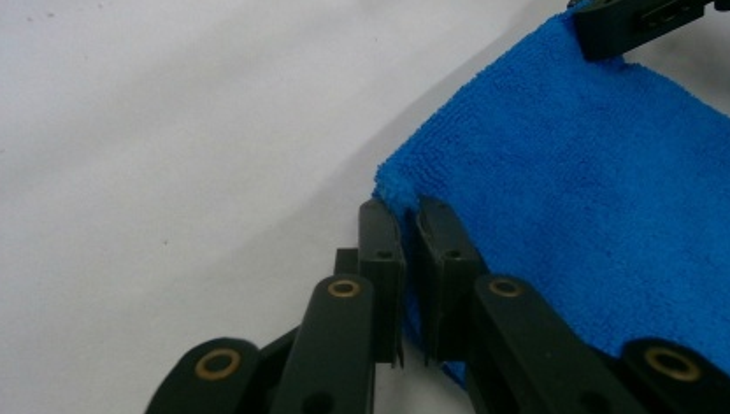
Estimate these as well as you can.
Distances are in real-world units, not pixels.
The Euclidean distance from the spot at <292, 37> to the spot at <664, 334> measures 0.158 m.
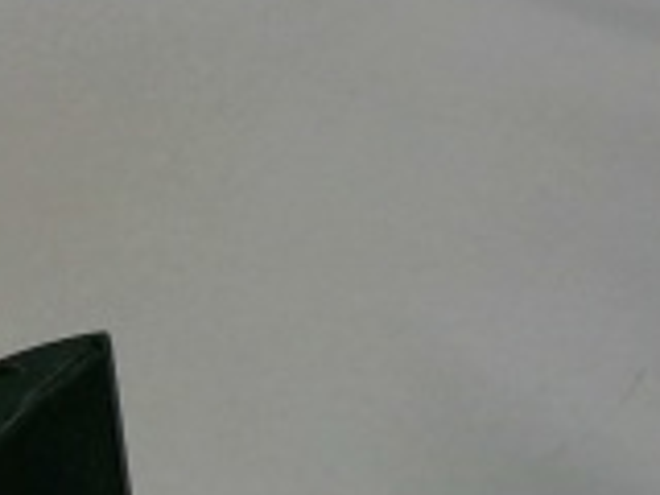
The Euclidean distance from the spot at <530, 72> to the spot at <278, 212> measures 0.070 m.
